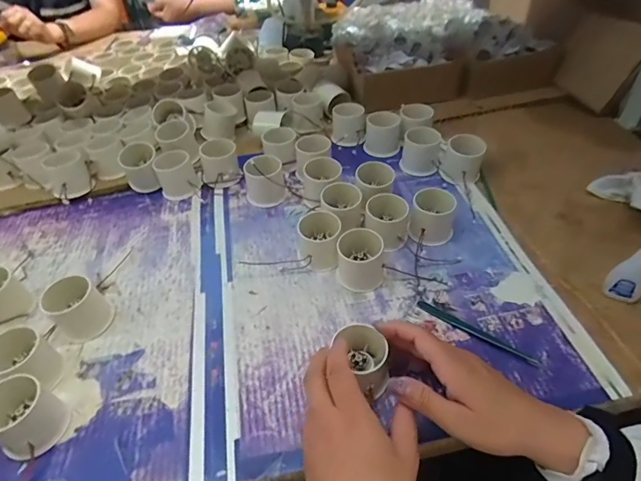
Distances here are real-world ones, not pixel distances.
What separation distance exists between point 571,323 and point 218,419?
1.194ft

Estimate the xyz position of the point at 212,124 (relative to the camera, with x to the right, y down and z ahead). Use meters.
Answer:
(-0.175, -0.188, 0.680)

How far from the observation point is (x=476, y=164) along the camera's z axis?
0.583 metres

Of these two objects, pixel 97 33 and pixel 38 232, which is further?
pixel 97 33

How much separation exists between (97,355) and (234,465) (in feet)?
0.628

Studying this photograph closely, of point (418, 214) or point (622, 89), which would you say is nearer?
point (418, 214)

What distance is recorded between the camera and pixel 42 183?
2.030 ft

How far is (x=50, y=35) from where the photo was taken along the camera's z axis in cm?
106.2

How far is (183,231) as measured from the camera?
552mm

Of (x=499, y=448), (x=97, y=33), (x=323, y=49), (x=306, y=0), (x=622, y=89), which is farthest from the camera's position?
(x=97, y=33)

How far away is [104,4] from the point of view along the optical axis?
122.9cm

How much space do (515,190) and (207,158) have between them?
1.488 ft

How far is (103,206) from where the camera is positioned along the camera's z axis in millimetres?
613

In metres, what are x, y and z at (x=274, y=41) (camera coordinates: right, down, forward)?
(-0.098, -0.428, 0.901)

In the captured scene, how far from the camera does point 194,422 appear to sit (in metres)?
0.379

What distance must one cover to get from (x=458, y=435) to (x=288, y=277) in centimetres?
25.4

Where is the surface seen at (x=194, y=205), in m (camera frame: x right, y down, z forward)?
(-0.175, -0.048, 0.582)

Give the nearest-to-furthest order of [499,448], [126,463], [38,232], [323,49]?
1. [499,448]
2. [126,463]
3. [38,232]
4. [323,49]

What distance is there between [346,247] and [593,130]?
49.5cm

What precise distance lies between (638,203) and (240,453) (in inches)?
20.49

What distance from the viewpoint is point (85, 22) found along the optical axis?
3.990 feet

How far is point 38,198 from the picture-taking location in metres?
0.628
